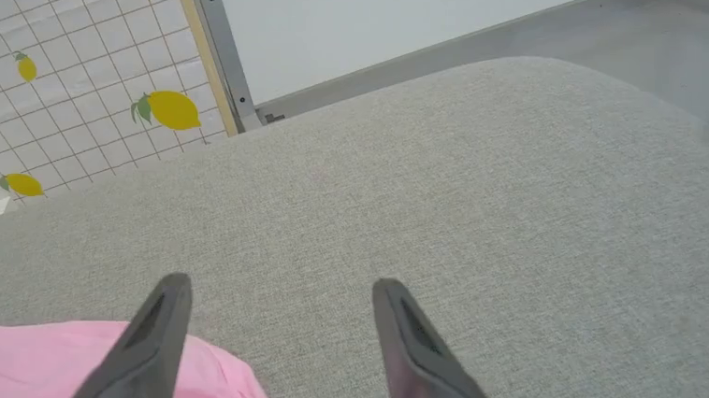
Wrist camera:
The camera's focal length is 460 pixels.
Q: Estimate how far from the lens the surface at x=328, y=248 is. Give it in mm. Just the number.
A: 264
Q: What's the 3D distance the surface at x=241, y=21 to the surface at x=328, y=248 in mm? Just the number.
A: 838
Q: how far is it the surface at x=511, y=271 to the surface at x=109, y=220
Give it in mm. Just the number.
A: 268
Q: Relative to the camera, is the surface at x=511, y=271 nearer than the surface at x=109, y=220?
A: Yep.
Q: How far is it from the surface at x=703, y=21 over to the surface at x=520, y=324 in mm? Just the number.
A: 1387
